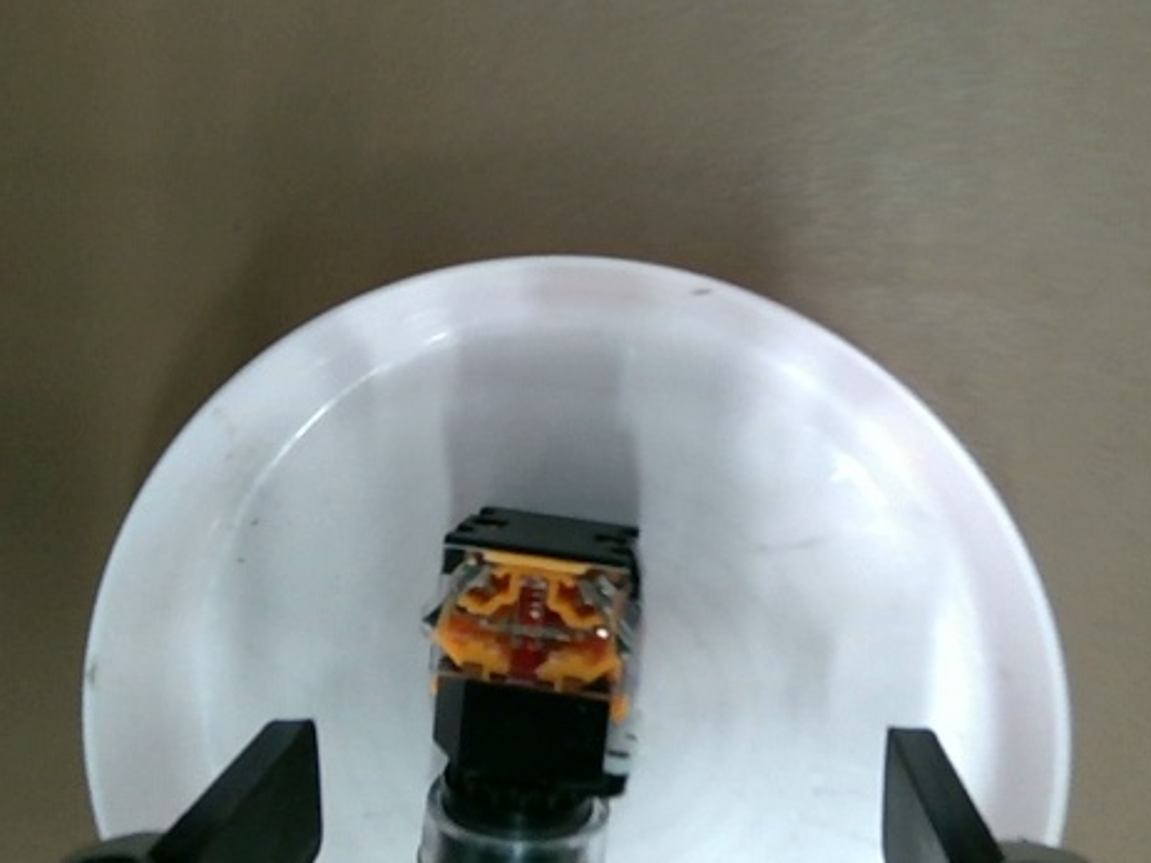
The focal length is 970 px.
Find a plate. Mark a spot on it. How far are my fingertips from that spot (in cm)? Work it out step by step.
Where the fingertips would meet: pixel (611, 750), depth ≈ 16.4 cm
Plate: pixel (843, 583), depth ≈ 19.1 cm
Forward = object depth - fingertip depth = 19.1 - 16.4 = 2.7 cm
Right of the fingertips ≈ 4.4 cm
Down from the fingertips ≈ -2.3 cm
Distance = √(forward² + right² + down²) = √(2.7² + 4.4² + (-2.3)²) = 5.7 cm
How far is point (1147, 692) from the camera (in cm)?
19.5
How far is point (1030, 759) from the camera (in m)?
0.18
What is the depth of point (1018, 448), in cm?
19.0
